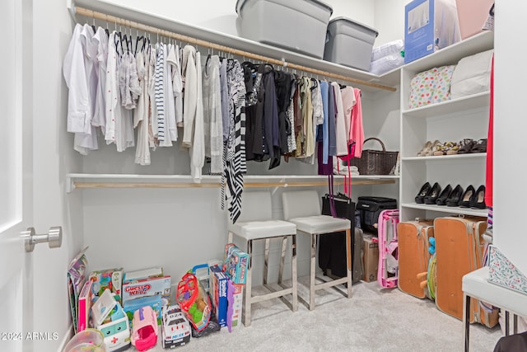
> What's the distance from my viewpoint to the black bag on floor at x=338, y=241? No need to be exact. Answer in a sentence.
It's about 220 centimeters away.
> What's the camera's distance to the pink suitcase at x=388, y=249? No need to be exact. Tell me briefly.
Somewhere near 217 centimeters.
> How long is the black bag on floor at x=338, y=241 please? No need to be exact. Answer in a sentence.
It's 58 centimeters long.
